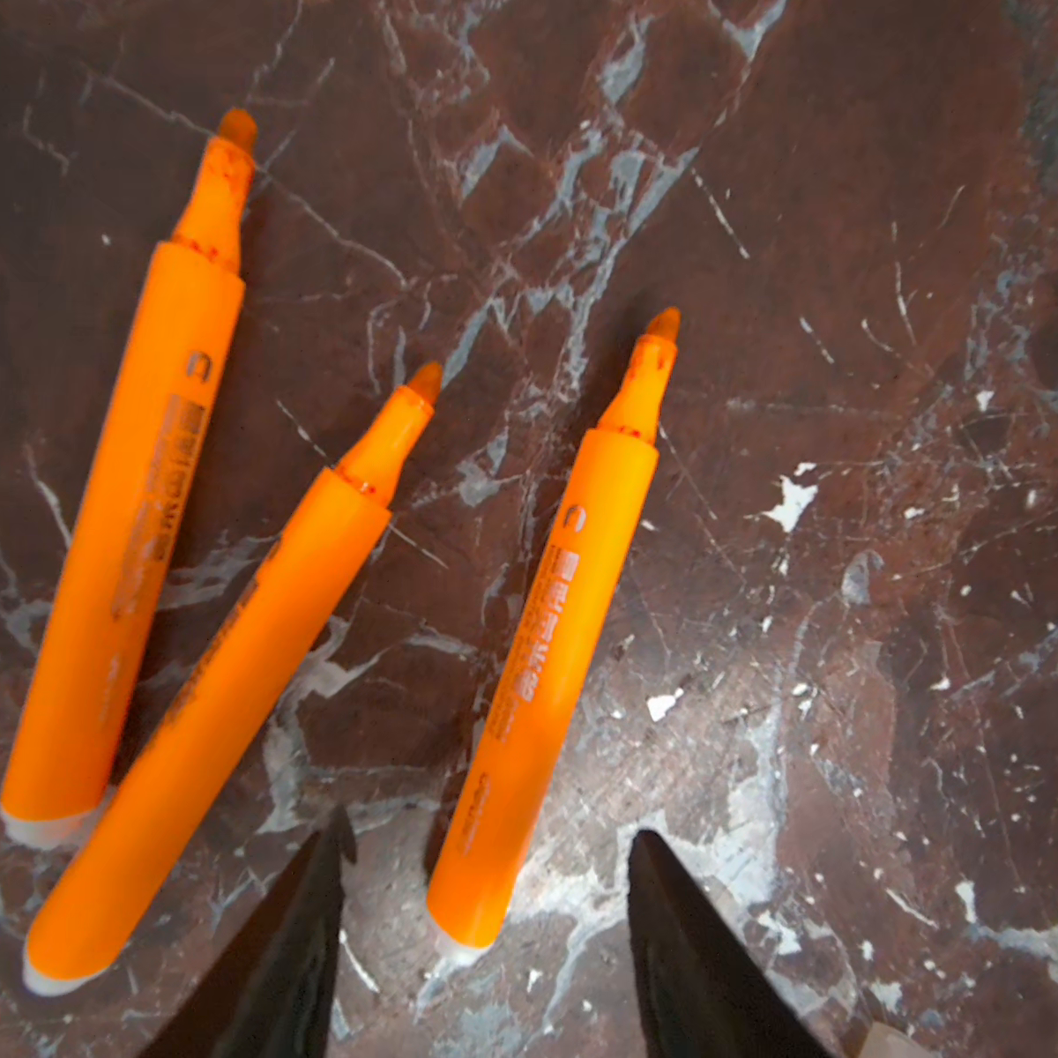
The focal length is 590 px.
the orange pens distance from viewpoint (millimetres):
105
width (one of the orange pens) (millimetres):
15
